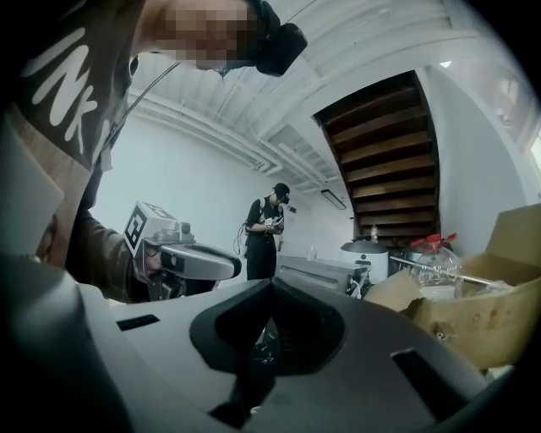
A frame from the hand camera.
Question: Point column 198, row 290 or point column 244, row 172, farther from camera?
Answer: Point column 244, row 172

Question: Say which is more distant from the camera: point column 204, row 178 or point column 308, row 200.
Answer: Point column 308, row 200

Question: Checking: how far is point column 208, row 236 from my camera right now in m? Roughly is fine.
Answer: Approx. 1.8 metres

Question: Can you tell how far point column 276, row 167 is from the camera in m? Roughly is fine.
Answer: Approx. 2.2 metres

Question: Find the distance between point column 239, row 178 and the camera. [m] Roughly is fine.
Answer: Approx. 2.2 metres

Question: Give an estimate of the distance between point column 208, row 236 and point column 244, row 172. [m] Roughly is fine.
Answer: Approx. 1.3 metres

